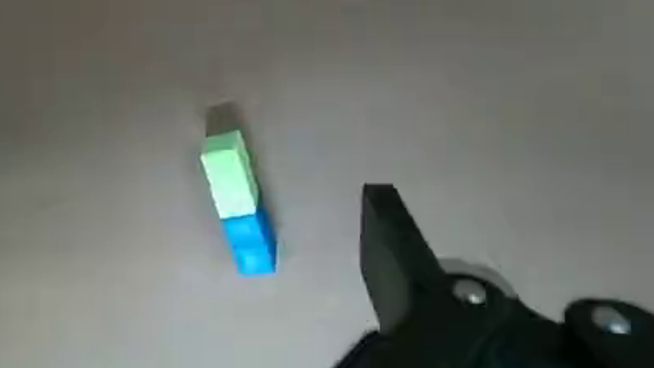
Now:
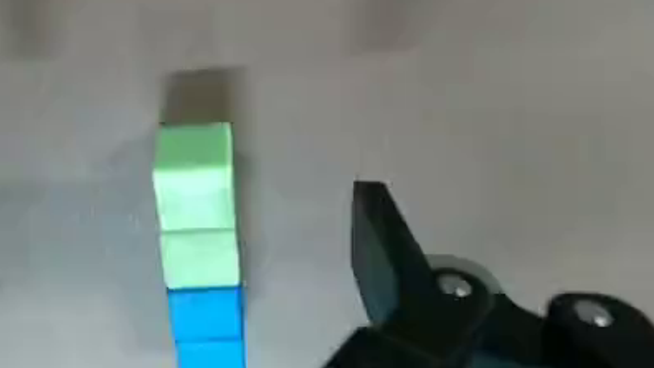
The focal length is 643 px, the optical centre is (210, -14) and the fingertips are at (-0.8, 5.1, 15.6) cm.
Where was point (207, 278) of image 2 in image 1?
[243, 210]
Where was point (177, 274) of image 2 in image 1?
[224, 210]
